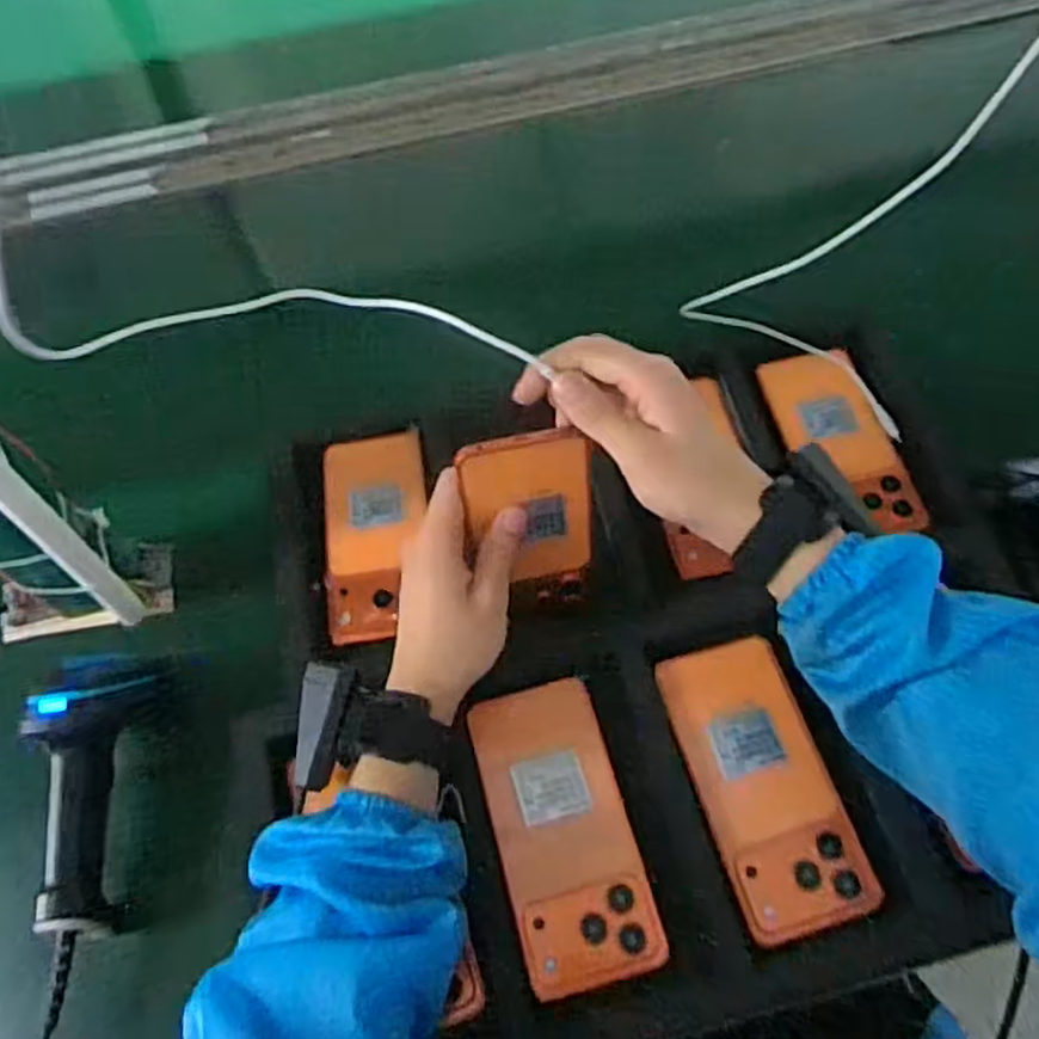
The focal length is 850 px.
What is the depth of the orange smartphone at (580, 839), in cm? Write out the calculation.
Edges: (520, 692), (606, 986)
Physical size across the view ≈ 17.5 cm
Size in the image = sqrt((606 - 520)^2 + (986 - 692)^2) = 306 px
Depth = focal length * physical size / size in the image = 850 * 17.5 / 306 = 48.6 cm
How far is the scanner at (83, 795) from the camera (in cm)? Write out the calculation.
Edges: (106, 655), (46, 933)
Physical size across the view ≈ 17.4 cm
Size in the image = sqrt((106 - 46)^2 + (933 - 655)^2) = 284 px
Depth = focal length * physical size / size in the image = 850 * 17.4 / 284 = 52.1 cm
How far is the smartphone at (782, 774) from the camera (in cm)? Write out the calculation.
Edges: (712, 647), (822, 931)
Physical size across the view ≈ 17.5 cm
Size in the image = sqrt((822 - 712)^2 + (931 - 647)^2) = 305 px
Depth = focal length * physical size / size in the image = 850 * 17.5 / 305 = 48.8 cm
